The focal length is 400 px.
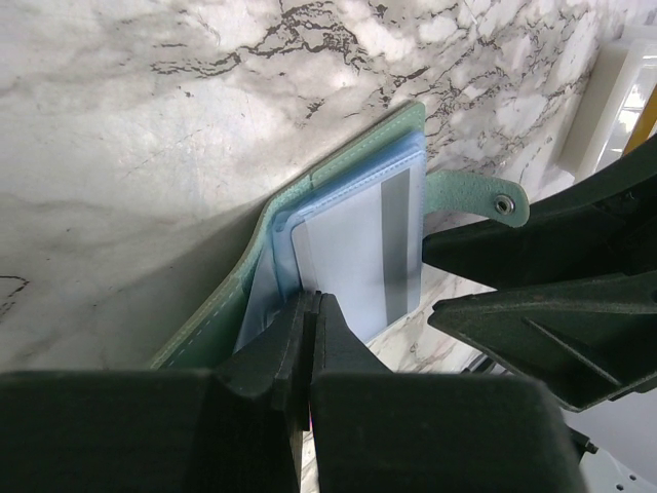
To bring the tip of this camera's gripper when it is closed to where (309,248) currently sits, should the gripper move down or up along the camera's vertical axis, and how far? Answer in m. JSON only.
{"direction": "up", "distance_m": 0.020}

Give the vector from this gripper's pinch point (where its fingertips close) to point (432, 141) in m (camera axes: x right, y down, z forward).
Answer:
(0.051, -0.067, 0.028)

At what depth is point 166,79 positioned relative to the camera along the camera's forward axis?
0.276 feet

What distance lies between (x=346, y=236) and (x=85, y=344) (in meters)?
0.084

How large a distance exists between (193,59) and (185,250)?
0.047 metres

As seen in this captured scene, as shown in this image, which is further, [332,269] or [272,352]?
[332,269]

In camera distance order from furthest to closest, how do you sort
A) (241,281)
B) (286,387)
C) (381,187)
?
1. (381,187)
2. (241,281)
3. (286,387)

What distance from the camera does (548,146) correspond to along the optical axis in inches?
12.36

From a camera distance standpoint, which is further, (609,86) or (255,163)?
(609,86)

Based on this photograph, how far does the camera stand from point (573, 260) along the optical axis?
7.68 inches

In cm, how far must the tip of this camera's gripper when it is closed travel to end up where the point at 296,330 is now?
4.5

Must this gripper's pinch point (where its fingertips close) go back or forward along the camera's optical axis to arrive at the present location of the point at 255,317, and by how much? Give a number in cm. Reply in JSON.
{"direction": "back", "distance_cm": 2.2}

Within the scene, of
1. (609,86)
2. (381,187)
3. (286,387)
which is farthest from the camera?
(609,86)

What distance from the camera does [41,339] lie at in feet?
0.294

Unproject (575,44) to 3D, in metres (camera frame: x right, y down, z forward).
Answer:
(0.156, -0.133, 0.255)

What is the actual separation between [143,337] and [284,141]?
0.068 m

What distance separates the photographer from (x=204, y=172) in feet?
0.331

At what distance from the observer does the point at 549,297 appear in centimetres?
15.0

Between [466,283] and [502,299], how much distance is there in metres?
0.167

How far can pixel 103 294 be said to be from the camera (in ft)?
0.313

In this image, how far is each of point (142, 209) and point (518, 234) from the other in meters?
0.160

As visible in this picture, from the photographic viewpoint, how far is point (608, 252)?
0.189 m

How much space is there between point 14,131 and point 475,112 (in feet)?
0.603

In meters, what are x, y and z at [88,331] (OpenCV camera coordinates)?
(-0.059, 0.019, 0.097)

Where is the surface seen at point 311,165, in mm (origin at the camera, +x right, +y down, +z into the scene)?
(-7, -27, 128)

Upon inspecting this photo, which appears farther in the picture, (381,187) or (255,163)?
(381,187)

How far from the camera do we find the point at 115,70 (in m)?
0.077
